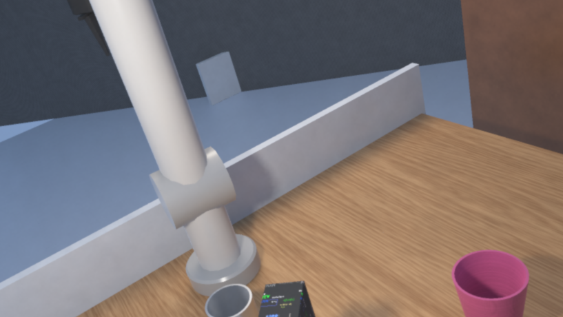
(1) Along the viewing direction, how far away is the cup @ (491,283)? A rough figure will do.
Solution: 68 centimetres
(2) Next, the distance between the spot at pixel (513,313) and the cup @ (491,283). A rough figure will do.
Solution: 7 centimetres
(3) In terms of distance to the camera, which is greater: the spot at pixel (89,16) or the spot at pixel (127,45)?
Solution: The spot at pixel (89,16)
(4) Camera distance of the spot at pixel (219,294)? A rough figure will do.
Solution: 75 centimetres
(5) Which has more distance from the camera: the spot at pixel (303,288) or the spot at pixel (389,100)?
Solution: The spot at pixel (389,100)
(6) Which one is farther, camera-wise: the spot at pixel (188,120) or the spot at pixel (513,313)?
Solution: The spot at pixel (188,120)
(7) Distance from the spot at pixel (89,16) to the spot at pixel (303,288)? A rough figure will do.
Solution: 69 centimetres
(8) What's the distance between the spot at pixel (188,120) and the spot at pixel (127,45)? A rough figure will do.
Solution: 14 centimetres
